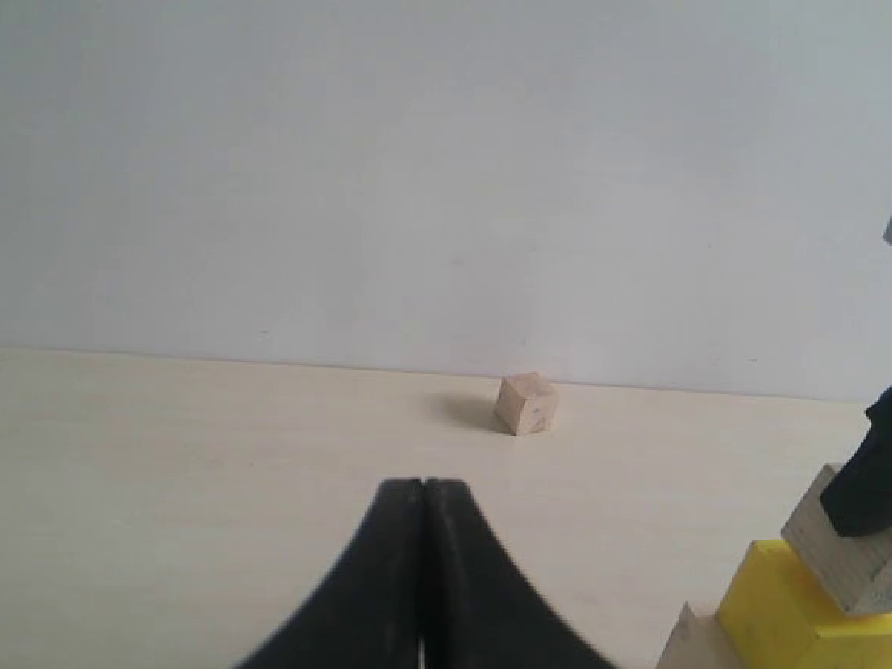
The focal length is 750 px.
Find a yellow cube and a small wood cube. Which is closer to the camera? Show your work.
Yellow cube: pixel (812, 659), depth ≈ 35.9 cm
Small wood cube: pixel (528, 399), depth ≈ 67.0 cm
Comparison: 35.9 < 67.0
Closer: yellow cube
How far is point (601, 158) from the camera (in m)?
0.659
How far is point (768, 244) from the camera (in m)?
0.724
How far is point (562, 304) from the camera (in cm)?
73.3
